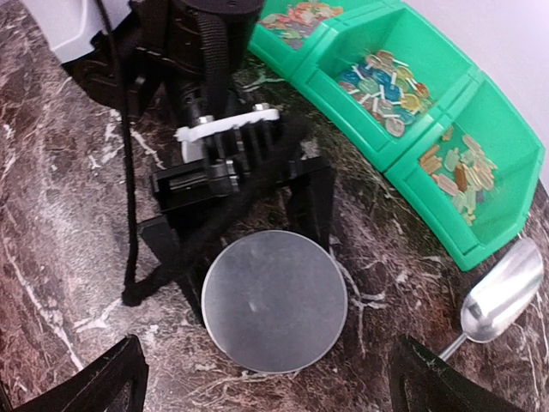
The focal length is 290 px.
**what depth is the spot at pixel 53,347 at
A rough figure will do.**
It's roughly 18 centimetres from the lens.

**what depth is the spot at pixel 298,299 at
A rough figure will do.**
It's roughly 16 centimetres from the lens.

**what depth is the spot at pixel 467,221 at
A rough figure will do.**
It's roughly 26 centimetres from the lens.

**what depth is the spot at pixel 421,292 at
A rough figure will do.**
It's roughly 24 centimetres from the lens.

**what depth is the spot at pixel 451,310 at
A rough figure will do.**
It's roughly 24 centimetres from the lens.

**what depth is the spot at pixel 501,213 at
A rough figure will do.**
It's roughly 22 centimetres from the lens.

